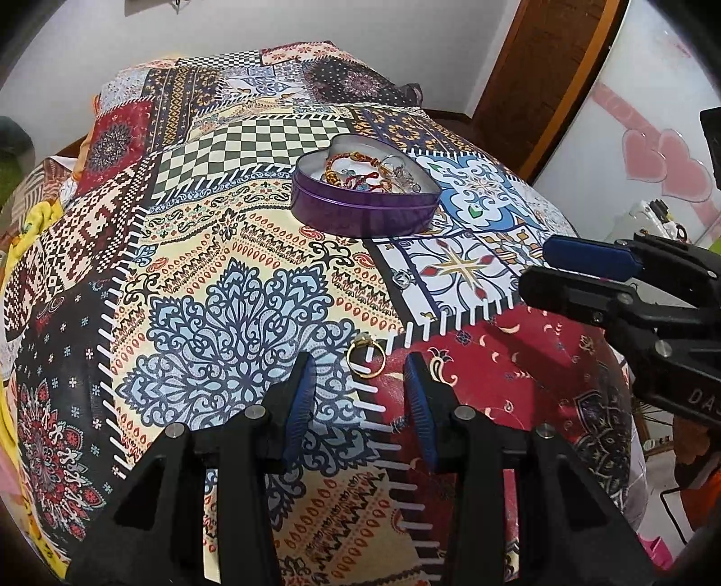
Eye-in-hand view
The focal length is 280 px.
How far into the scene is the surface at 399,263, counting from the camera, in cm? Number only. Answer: 16.6
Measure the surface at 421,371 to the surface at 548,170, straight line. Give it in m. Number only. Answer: 1.296
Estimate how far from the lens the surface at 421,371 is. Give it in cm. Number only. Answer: 10.3
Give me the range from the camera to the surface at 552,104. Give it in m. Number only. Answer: 1.121
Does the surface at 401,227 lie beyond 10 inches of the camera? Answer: Nope.
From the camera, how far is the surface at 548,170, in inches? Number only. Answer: 37.1
